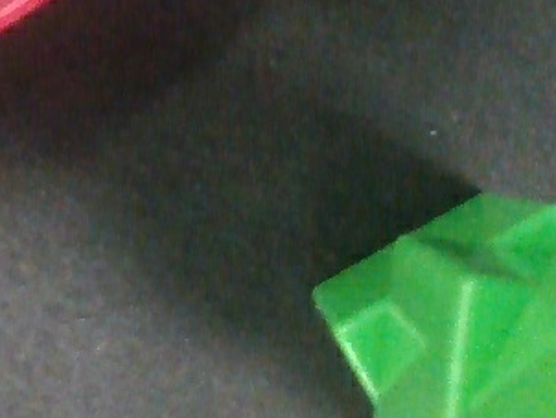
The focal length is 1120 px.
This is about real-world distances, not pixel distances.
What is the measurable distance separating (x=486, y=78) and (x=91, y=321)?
71mm

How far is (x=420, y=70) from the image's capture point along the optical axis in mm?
170

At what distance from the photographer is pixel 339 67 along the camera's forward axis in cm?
17.0

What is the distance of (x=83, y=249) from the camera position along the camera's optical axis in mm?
170

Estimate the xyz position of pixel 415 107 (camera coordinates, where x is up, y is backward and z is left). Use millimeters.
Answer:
(15, -170, -21)

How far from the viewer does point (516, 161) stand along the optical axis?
171 millimetres

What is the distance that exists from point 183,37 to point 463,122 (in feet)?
0.145

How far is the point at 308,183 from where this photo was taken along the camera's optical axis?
17.0 cm

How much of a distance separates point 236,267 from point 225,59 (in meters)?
0.032

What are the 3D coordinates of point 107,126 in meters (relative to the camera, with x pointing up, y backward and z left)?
(0.013, -0.169, 0.026)

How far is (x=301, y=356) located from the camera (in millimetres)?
171

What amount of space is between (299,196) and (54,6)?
0.155 ft

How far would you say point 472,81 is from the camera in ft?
0.559

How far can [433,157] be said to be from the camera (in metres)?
0.171

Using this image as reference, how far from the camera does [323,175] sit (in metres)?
0.170

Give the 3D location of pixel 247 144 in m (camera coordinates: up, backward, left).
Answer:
(0.010, -0.170, 0.005)

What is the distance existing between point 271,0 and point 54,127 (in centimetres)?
3.8
